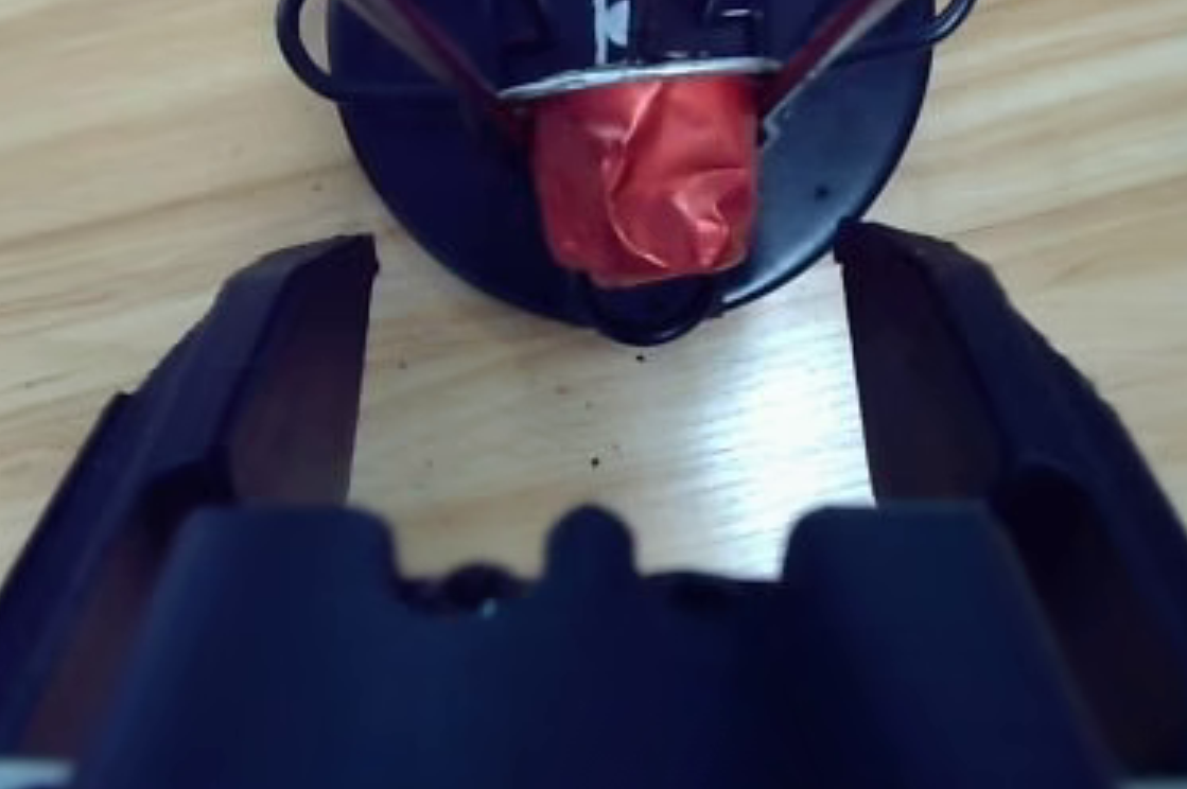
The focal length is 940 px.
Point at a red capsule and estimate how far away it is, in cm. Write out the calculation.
Position in the image: (644, 179)
Opposite edges: (639, 70), (659, 283)
Size in pixels = sqrt((659 - 639)^2 + (283 - 70)^2) = 214 px
True size: about 2.8 cm
Distance from the camera = focal length * true size / size in pixels = 940 * 2.8 / 214 = 12.3 cm
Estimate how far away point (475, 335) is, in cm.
18.3
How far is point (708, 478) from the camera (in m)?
0.183
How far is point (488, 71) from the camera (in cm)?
16.9
